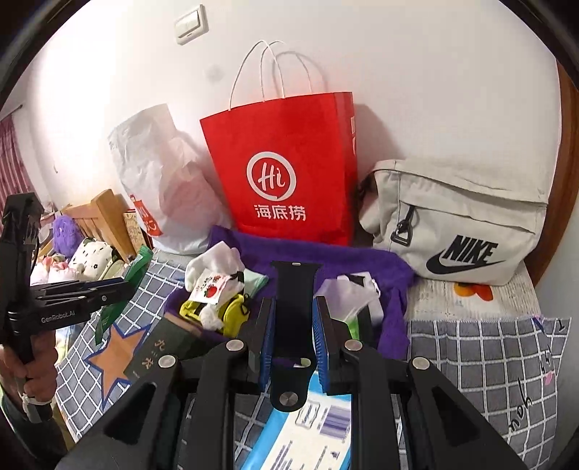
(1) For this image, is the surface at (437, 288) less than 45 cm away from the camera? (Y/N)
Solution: Y.
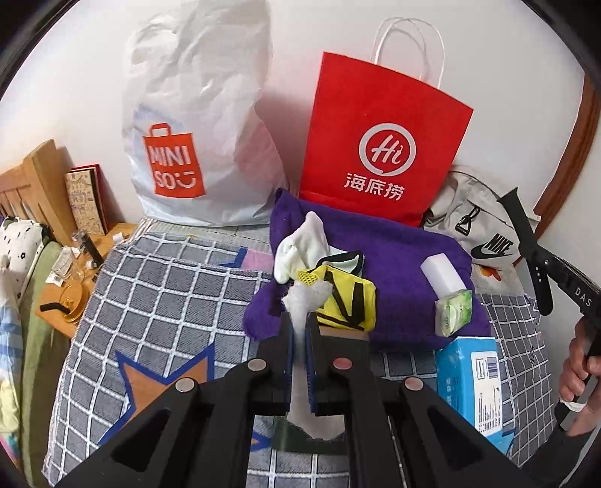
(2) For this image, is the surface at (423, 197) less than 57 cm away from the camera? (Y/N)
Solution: Y.
